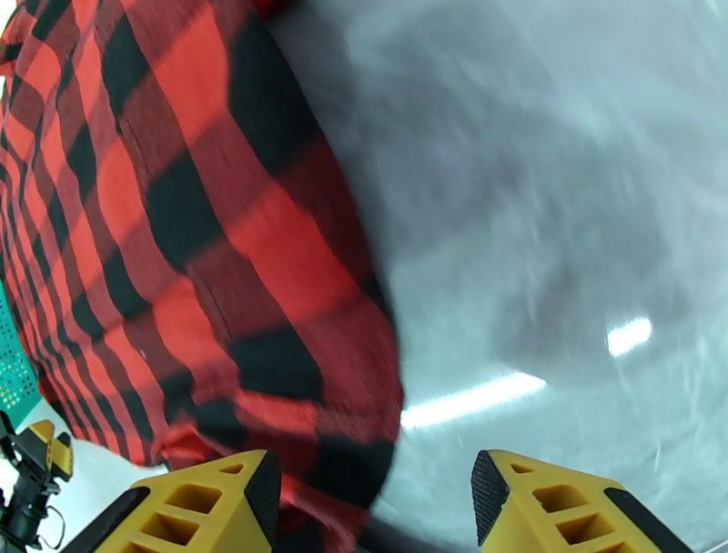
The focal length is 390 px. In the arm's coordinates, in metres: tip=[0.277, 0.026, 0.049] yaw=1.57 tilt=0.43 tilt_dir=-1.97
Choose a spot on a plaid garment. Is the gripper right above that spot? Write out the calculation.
Plaid garment: pixel (200, 314)
Spot straight below the gripper: (427, 390)
Error right in the picture ≈ -0.099 m
Error up in the picture ≈ 0.013 m
Picture right, in the arm's axes = (cos(yaw), sin(yaw)) = (cos(1.57), sin(1.57)) = (0.001, 1.000)
Picture up, in the arm's axes = (-sin(yaw), cos(yaw)) = (-1.000, 0.001)
Move = error right × picture right + error up × picture up = -0.099 × (0.001, 1.000) + 0.013 × (-1.000, 0.001) = (-0.013, -0.099) m
Goal = tip + move = (0.277, 0.026) + (-0.013, -0.099) = (0.264, -0.073) m
Length of the move = √((-0.013)² + (-0.099)²) = 0.100 m
Lined up (within 0.02 m)? 0.100 ≥ 0.02, so no
